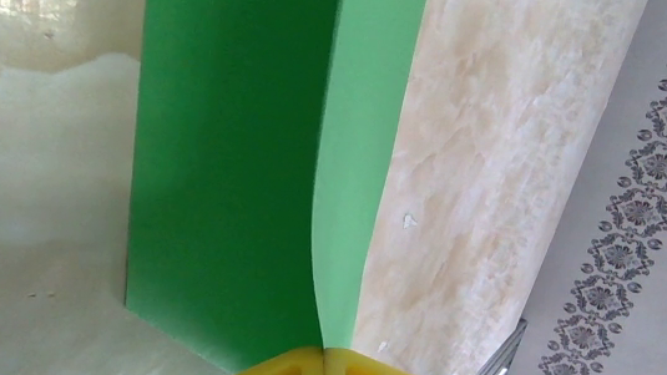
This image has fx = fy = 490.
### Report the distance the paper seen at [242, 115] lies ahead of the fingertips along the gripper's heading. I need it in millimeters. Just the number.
12

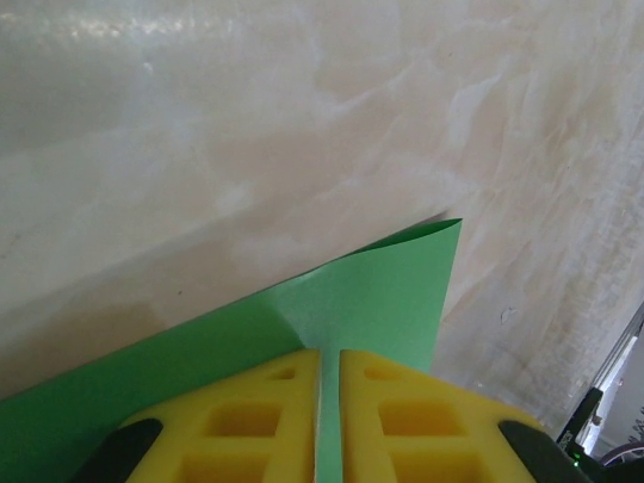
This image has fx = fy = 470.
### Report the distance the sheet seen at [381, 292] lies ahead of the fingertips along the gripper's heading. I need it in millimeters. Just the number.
14

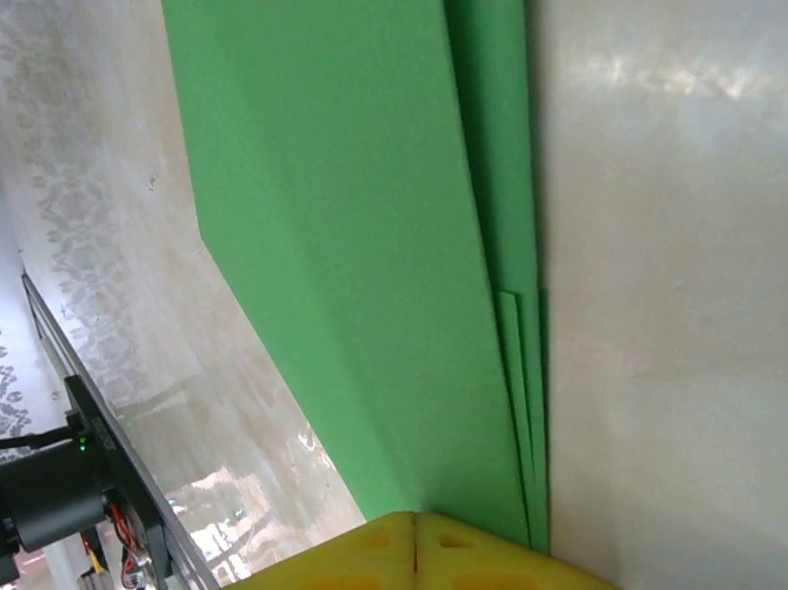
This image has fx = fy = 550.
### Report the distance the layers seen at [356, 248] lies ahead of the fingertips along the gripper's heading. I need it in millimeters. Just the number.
8

